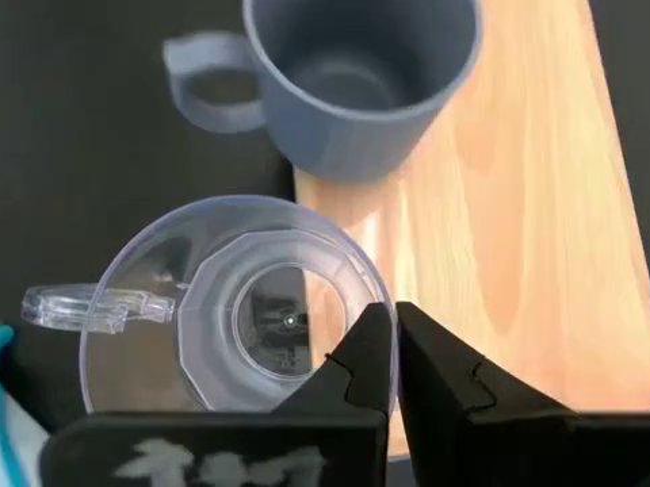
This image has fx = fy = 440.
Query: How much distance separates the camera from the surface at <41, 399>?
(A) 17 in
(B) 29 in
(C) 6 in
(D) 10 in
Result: (D)
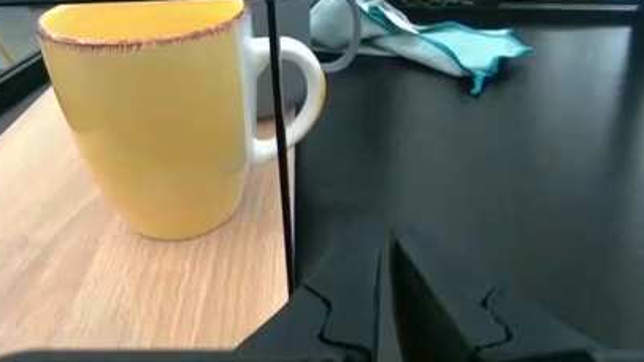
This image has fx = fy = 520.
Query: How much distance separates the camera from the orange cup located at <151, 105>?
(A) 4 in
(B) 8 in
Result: (B)
